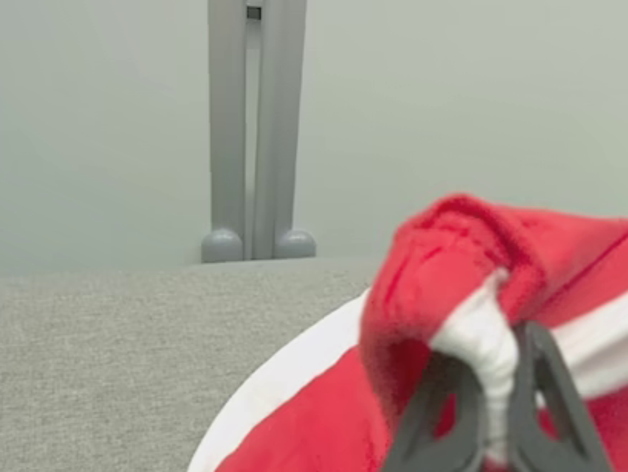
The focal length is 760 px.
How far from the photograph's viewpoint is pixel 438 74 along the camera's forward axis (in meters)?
0.762

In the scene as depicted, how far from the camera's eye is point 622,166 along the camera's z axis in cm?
87.6

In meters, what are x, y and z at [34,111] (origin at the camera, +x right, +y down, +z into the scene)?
(-0.226, -0.101, 0.692)

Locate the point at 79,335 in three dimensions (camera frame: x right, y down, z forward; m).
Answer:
(-0.105, 0.047, 0.367)

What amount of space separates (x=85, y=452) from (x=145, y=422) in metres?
0.026

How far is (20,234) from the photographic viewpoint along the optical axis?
28.85 inches

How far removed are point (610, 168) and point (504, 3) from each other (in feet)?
0.832

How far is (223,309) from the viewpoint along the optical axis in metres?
0.395

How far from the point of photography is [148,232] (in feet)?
2.508

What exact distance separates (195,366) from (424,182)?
1.672ft

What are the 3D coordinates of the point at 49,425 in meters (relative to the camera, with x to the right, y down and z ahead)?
(-0.099, 0.073, 0.306)

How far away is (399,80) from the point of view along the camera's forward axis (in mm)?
754

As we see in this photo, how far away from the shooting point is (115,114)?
70.9 centimetres

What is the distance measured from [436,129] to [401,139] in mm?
40

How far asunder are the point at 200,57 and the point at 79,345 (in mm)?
404

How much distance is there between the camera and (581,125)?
32.84 inches

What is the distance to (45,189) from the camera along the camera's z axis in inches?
28.38
